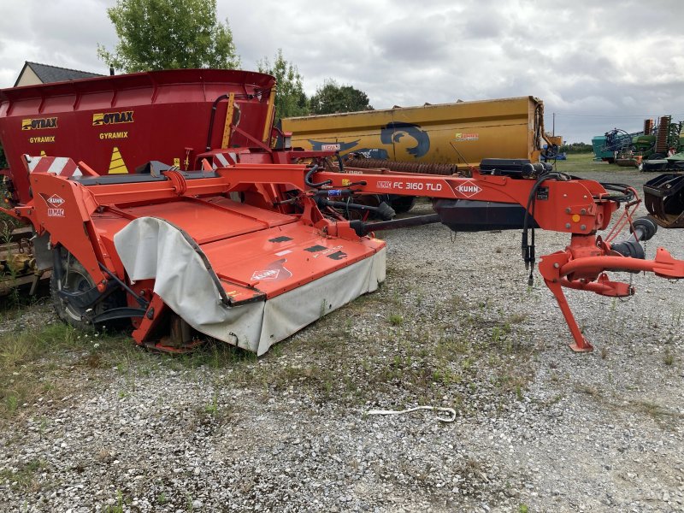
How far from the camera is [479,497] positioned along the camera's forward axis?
2369mm

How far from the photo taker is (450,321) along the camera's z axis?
4.54 meters

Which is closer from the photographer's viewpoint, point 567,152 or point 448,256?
point 448,256

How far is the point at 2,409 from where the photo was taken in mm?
3207

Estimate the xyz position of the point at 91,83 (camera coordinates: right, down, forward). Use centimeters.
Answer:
(-293, -202, 596)

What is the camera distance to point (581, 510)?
88.9 inches

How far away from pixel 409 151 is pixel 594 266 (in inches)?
278

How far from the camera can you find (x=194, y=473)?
8.46 ft

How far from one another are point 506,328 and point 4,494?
3.57m

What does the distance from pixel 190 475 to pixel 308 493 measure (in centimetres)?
61

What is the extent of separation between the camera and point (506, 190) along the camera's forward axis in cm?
379

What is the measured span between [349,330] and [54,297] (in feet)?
9.02

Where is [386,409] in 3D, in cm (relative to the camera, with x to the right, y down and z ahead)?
(27, 94, 312)

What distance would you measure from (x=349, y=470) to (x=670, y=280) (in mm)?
4606

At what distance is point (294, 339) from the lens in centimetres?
408

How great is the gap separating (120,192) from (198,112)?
166cm

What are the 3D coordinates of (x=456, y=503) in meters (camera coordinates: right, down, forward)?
(0.52, 1.13, 2.34)

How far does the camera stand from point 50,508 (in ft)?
7.77

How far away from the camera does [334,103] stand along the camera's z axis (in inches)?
1151

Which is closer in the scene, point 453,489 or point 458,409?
point 453,489

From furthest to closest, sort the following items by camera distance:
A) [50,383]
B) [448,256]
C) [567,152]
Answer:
1. [567,152]
2. [448,256]
3. [50,383]

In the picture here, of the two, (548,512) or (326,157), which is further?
(326,157)

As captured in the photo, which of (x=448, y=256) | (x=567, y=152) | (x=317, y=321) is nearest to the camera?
(x=317, y=321)
